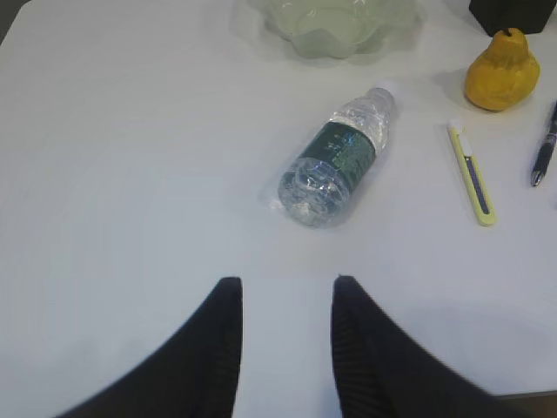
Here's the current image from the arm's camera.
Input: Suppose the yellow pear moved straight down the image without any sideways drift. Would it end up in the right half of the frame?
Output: yes
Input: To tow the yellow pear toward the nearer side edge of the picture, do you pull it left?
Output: no
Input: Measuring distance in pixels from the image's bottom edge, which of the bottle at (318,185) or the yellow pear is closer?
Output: the bottle
